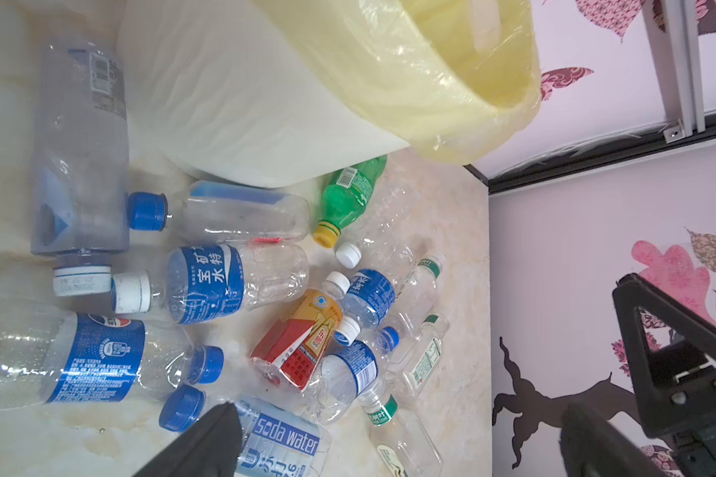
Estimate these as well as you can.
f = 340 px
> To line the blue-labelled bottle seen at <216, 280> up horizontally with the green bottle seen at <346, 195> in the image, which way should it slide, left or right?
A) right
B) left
A) right
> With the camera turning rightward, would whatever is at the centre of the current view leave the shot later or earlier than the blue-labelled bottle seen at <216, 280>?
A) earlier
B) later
B) later
